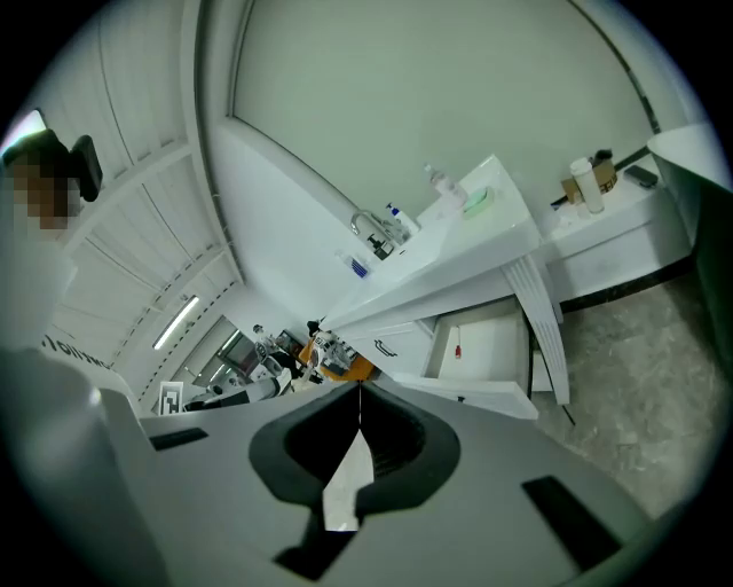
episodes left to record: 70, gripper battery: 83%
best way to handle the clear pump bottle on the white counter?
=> Grip it gently around the body and keep it upright, without pressing the pump.
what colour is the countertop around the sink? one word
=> White
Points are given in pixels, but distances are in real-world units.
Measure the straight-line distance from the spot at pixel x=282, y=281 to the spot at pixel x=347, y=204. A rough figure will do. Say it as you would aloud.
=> One thousand seven hundred seventy-six millimetres
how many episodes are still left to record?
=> There are 70 episodes left to record.
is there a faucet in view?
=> Yes, there's a faucet.
